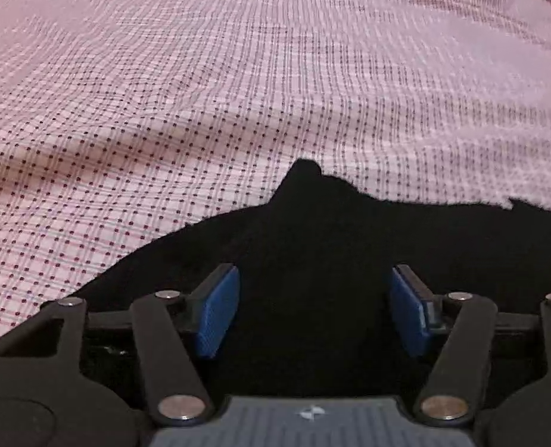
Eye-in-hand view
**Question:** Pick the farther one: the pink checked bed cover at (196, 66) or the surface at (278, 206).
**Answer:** pink checked bed cover at (196, 66)

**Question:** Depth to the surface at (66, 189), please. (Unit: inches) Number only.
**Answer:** 8.5

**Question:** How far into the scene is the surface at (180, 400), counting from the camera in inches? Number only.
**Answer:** 2.6

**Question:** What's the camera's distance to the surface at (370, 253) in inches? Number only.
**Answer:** 7.6

